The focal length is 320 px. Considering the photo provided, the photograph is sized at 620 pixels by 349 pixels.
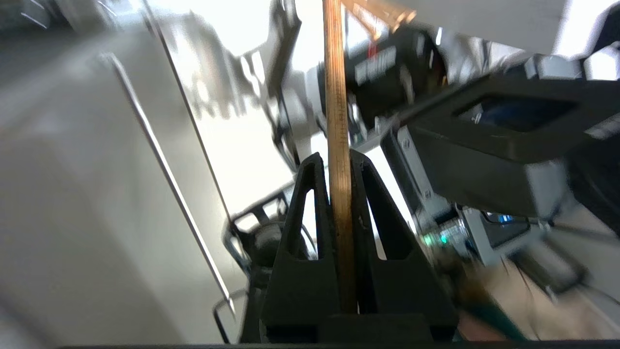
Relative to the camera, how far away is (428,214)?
48.7cm

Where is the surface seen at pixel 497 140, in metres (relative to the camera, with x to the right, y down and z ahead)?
(0.183, -0.036, 0.303)

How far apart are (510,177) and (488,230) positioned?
9.12 inches

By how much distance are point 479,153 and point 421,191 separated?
0.557 ft

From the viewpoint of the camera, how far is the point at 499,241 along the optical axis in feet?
1.568

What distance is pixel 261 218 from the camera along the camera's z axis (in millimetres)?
472

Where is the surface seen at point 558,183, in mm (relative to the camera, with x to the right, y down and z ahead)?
(204, 5, 254)

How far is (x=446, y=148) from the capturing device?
365mm

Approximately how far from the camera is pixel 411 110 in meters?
0.463

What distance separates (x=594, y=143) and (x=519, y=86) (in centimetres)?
15.9

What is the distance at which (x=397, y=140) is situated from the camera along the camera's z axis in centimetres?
44.2

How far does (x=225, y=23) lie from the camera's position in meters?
0.829

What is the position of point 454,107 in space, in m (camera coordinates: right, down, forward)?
(0.191, -0.092, 0.411)

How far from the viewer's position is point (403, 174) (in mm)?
465

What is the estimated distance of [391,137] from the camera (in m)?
0.444

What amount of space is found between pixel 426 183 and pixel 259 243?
257mm
